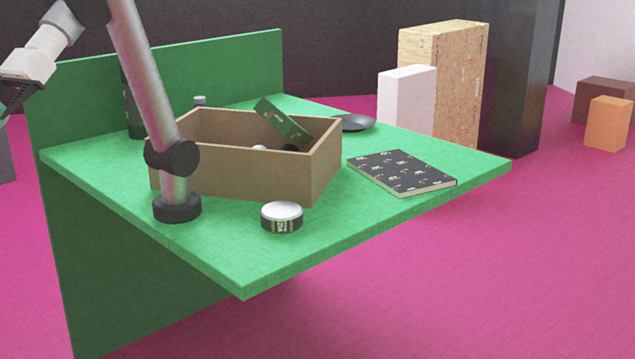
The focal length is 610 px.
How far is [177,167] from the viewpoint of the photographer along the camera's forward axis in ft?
3.868

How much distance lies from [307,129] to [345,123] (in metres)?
0.331

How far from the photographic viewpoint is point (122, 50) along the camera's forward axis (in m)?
1.054

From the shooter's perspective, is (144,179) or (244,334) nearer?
(144,179)

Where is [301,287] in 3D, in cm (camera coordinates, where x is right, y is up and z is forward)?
(-6.1, -40.7, 230.7)

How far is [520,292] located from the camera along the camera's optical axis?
2.271m

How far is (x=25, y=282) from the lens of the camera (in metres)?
2.352

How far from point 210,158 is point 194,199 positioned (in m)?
0.106

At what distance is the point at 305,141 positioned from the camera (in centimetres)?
145.1

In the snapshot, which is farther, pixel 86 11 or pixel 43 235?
pixel 43 235

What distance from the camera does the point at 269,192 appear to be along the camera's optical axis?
130.0cm

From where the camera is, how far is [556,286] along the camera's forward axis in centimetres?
230.7

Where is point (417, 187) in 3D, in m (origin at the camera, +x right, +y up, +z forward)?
(0.220, -0.017, 1.347)

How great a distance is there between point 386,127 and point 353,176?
0.382m

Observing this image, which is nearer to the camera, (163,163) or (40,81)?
(40,81)

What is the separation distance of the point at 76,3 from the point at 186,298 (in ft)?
4.426

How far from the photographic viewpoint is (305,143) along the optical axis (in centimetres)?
145.8
